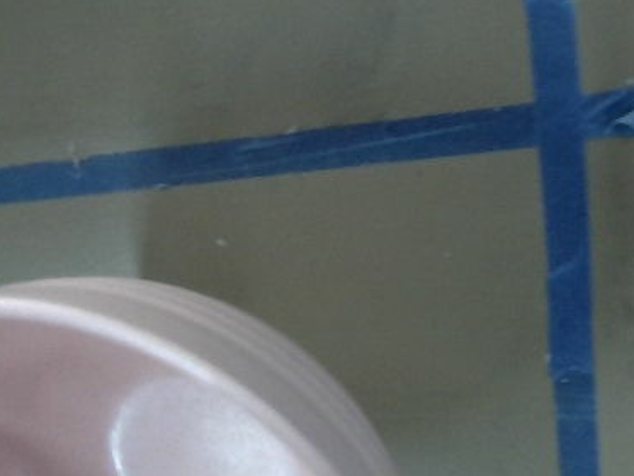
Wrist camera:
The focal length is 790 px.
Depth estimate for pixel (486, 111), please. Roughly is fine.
It's 17 centimetres away.
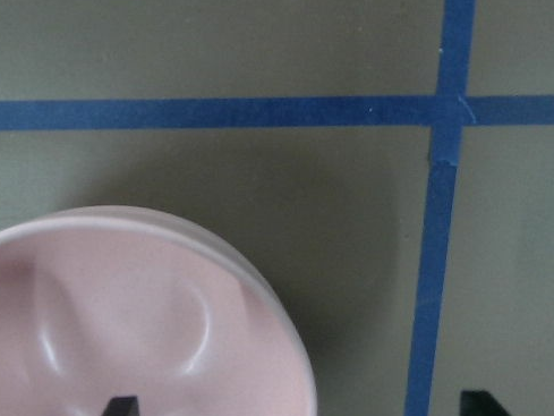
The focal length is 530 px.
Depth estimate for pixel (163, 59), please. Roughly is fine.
It's 17 centimetres away.
